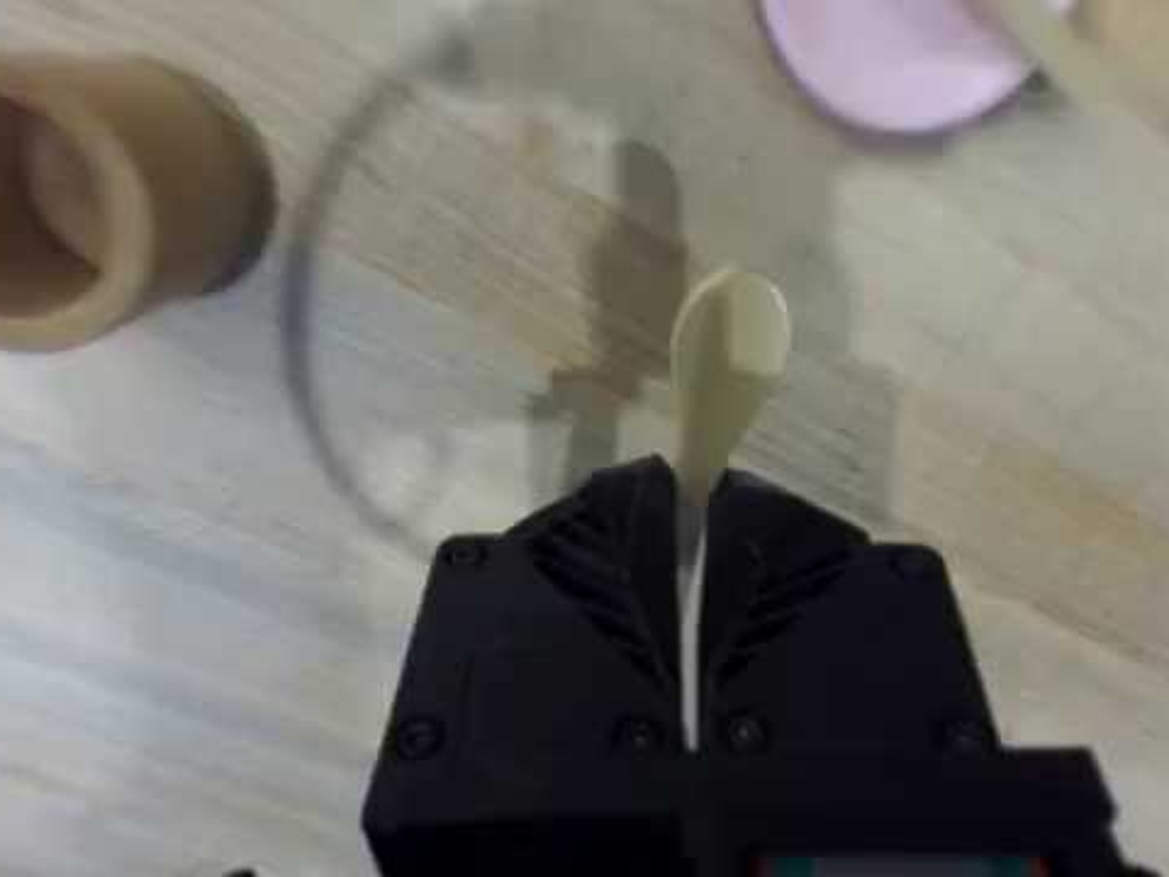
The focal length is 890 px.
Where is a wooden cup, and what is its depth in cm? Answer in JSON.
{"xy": [137, 222], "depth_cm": 17.8}
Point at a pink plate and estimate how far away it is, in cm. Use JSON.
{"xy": [909, 64], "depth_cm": 22.5}
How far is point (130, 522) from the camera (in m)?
0.261
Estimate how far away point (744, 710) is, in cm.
12.5
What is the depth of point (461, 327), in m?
0.249
